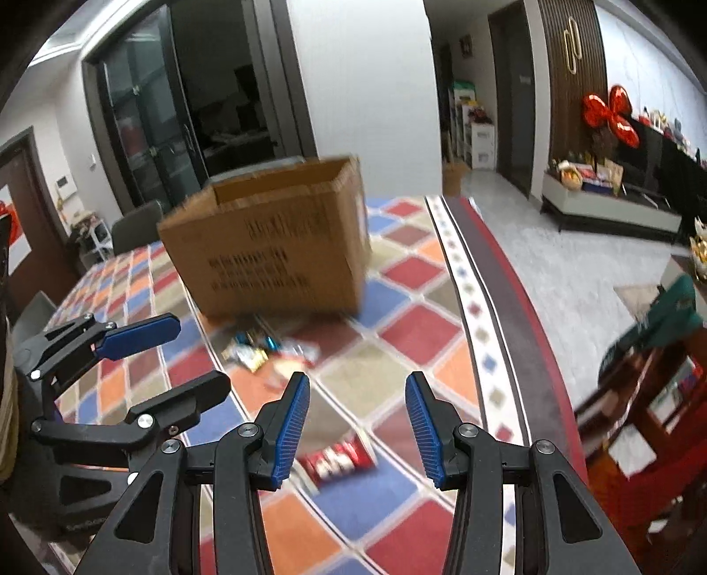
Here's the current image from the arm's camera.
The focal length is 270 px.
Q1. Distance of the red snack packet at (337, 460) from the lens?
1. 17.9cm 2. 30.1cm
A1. 1

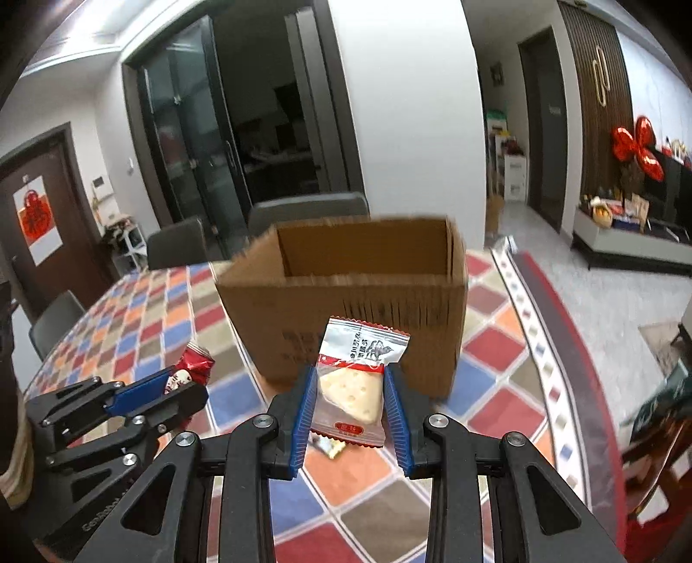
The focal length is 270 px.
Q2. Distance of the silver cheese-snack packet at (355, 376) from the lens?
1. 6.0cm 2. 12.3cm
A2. 2

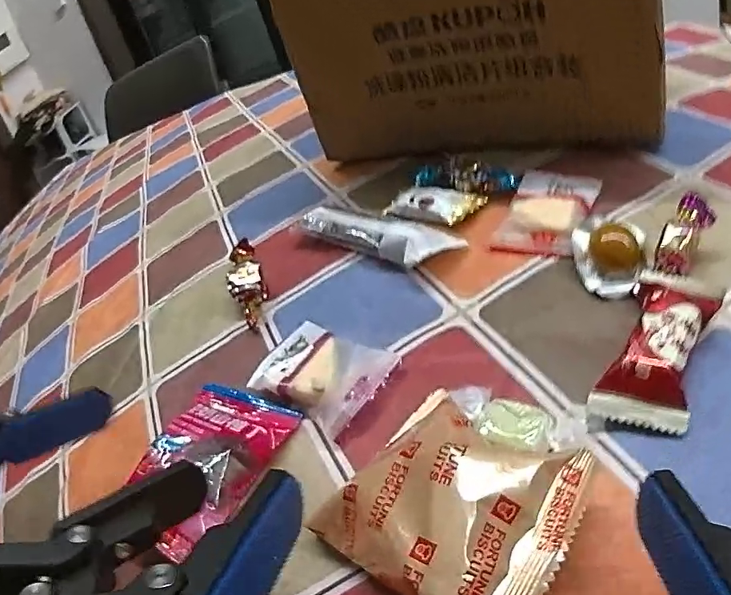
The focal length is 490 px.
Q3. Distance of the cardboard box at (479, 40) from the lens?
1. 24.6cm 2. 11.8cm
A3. 1

